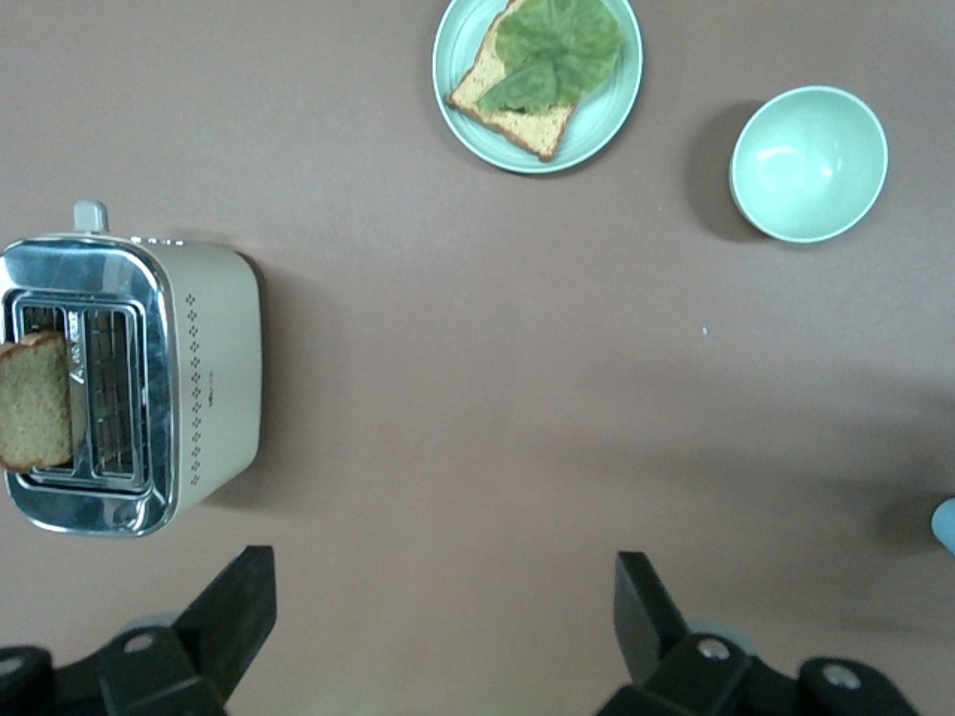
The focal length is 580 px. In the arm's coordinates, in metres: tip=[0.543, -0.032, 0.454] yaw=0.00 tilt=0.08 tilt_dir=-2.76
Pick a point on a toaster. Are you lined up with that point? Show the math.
Toaster: pixel (157, 316)
Spot straight below the gripper: (503, 372)
Offset right in the image ~ -0.263 m
Offset up in the image ~ 0.070 m
Image right, in the arm's axes = (cos(yaw), sin(yaw)) = (cos(0.00), sin(0.00)) = (1.000, 0.000)
Image up, in the arm's axes = (-sin(yaw), cos(yaw)) = (0.000, 1.000)
Move = offset right * image right + offset up * image up = -0.263 * (1.000, 0.000) + 0.070 * (0.000, 1.000) = (-0.263, 0.070) m
Target = tip + move = (0.543, -0.032) + (-0.263, 0.070) = (0.280, 0.038) m
Length of the move = sqrt((-0.263)**2 + 0.070**2) = 0.272 m
Lined up (within 0.02 m)? 0.272 >= 0.02, so no
